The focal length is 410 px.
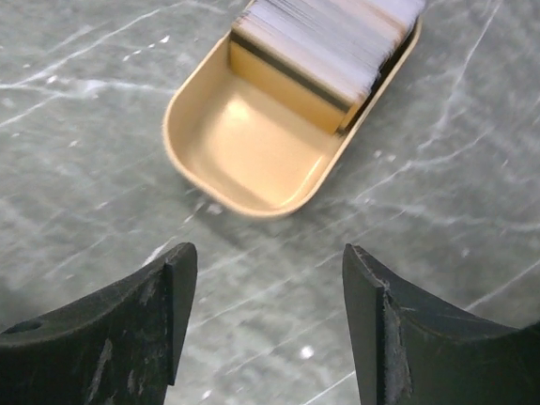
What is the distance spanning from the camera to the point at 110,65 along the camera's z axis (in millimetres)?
290

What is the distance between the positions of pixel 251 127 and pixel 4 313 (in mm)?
198

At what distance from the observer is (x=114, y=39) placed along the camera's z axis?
29.4 cm

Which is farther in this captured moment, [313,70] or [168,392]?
[168,392]

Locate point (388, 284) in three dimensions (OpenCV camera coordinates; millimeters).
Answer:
(30, 20, 101)

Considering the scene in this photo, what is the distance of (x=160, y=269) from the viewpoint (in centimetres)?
11.8

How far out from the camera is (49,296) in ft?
0.862

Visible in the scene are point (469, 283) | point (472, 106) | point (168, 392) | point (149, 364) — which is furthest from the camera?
point (472, 106)

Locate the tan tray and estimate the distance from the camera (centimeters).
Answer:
(254, 158), 28.1 centimeters

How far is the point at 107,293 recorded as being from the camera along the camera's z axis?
0.330 feet

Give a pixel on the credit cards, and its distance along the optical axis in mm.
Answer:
(330,31), 240 mm

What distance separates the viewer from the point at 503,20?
31.6cm

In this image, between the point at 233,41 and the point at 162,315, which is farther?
the point at 233,41

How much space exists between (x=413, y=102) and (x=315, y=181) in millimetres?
101

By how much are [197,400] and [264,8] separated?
244 millimetres

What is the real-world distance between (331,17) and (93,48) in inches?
6.68

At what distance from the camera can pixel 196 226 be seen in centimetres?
27.5

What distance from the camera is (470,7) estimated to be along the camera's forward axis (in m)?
0.316

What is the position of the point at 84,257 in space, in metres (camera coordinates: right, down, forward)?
(-0.121, 0.035, 0.268)
